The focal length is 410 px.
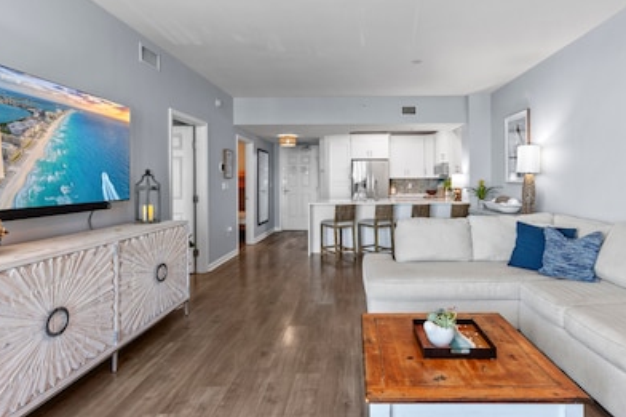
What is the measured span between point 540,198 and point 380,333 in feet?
11.0

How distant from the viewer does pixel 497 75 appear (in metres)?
5.04

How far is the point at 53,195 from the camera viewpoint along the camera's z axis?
2811 millimetres

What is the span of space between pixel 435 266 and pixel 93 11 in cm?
343

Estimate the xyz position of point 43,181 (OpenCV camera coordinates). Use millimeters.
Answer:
(-1644, -183, 2736)

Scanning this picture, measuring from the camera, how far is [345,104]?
656cm

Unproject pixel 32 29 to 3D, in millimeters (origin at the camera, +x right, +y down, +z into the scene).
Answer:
(-1757, -1152, 2747)

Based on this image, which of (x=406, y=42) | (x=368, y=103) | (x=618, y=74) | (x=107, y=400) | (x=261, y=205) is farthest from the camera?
(x=261, y=205)

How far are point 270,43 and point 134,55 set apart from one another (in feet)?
4.06

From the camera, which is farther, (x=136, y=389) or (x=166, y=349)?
(x=166, y=349)

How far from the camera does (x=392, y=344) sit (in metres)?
2.10

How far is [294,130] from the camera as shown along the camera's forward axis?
290 inches

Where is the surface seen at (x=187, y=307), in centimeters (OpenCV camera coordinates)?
(-114, 92, 407)

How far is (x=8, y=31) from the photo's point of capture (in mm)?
2584

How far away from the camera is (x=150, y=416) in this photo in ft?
7.73

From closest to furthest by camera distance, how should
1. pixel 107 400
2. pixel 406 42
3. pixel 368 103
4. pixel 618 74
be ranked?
pixel 107 400 → pixel 618 74 → pixel 406 42 → pixel 368 103

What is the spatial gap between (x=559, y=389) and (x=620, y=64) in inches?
114

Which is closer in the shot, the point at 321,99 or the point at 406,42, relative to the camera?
the point at 406,42

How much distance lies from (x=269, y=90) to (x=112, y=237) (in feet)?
12.6

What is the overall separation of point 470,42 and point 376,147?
4.55 meters

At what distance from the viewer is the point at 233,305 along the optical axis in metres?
4.22

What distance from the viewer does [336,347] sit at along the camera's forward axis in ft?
10.1

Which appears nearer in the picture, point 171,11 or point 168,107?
point 171,11
